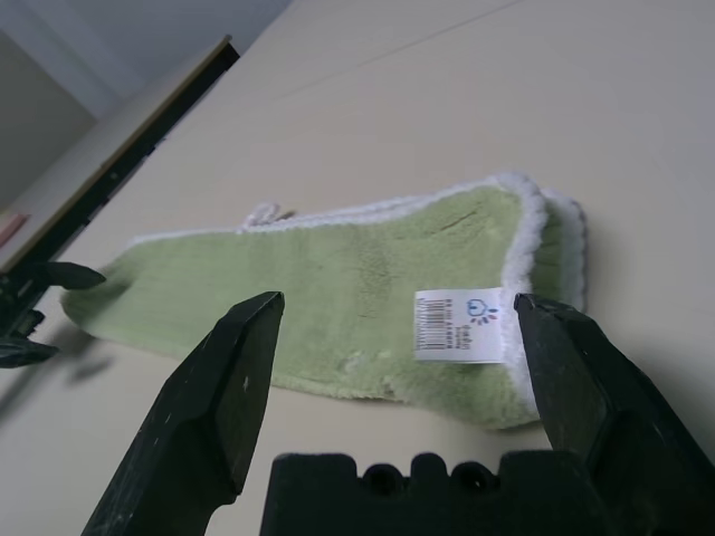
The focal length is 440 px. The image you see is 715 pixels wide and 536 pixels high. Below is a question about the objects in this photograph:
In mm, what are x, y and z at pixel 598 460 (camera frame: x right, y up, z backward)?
(43, -34, -77)

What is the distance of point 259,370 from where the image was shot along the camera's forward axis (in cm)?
10.2

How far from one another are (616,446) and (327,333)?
148 millimetres

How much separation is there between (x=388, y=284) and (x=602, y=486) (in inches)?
5.43

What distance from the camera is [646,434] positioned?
69mm

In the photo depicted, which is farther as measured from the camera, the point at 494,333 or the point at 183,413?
the point at 494,333

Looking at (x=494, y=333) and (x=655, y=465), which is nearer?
(x=655, y=465)

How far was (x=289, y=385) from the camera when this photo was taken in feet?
0.683

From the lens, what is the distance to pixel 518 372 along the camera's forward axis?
0.472 ft

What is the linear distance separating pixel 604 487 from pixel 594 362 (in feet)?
0.071

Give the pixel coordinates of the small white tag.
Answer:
[459,326]

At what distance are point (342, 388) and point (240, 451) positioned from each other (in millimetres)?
102

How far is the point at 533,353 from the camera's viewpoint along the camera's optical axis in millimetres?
111

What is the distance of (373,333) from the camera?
19.5cm

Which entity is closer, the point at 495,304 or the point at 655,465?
the point at 655,465

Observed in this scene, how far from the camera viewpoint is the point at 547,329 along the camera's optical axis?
10.3 centimetres

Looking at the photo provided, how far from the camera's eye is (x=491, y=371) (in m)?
0.153

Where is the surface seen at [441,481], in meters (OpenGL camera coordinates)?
(0.013, -0.030, -0.062)
